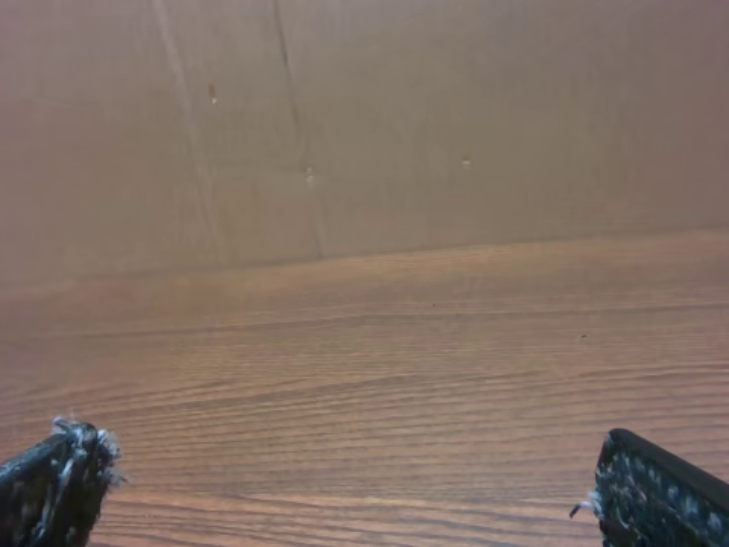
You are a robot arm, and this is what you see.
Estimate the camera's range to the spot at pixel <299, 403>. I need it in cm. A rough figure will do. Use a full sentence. The spot at pixel <299, 403> has a depth from the camera of 40 cm.
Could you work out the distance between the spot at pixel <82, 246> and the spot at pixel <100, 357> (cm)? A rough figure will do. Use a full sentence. The actual distance between the spot at pixel <82, 246> and the spot at pixel <100, 357> is close to 27 cm.
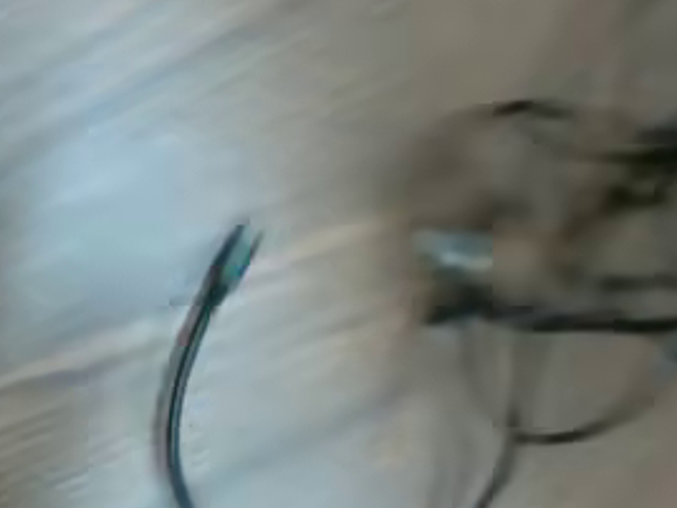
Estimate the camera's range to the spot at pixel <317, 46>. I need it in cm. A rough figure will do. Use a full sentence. The spot at pixel <317, 46> has a depth from the camera of 35 cm.
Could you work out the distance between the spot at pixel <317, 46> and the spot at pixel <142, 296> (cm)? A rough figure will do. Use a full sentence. The actual distance between the spot at pixel <317, 46> and the spot at pixel <142, 296> is close to 13 cm.
